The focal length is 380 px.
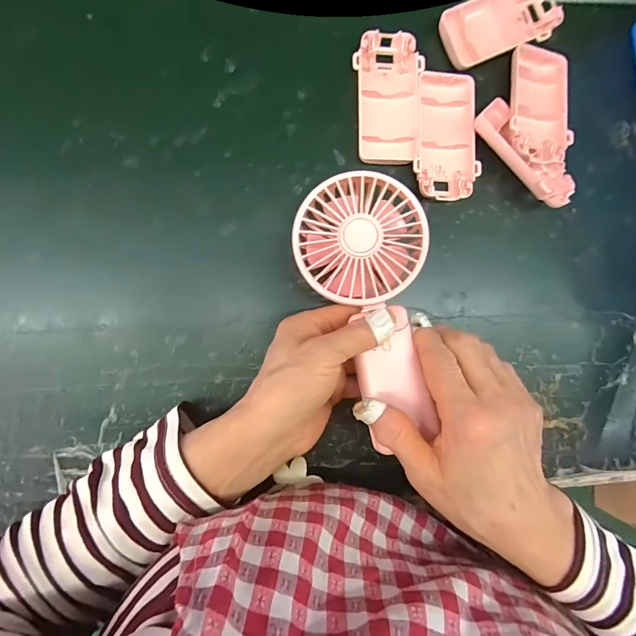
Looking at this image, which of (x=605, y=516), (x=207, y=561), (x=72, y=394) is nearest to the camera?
(x=207, y=561)

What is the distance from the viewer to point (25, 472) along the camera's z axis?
268 millimetres

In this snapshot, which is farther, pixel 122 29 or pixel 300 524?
pixel 122 29

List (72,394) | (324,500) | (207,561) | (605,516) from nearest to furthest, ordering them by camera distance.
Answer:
(207,561) → (324,500) → (72,394) → (605,516)

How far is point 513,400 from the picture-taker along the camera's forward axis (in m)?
0.212

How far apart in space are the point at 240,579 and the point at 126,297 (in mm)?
200

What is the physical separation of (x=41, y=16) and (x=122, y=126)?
9.3 cm

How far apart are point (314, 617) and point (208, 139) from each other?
0.300m

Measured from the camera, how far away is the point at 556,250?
0.316 metres

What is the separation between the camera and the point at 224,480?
8.71 inches

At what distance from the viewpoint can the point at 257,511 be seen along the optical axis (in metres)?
0.205

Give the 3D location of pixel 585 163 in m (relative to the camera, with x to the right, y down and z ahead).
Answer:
(0.226, -0.130, 0.318)

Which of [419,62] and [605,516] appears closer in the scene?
[419,62]

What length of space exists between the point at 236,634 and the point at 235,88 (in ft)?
1.071

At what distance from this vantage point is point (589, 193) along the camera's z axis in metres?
0.315

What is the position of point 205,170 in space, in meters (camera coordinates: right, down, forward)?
(-0.084, -0.110, 0.281)

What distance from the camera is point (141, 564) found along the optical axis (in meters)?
0.217

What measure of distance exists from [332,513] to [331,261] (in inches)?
5.94

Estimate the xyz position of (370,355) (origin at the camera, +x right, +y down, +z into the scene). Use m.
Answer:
(0.035, 0.025, 0.250)

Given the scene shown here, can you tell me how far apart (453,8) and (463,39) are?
25mm

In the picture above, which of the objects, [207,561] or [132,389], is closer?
[207,561]

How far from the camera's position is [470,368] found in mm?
220

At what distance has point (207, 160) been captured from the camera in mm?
282
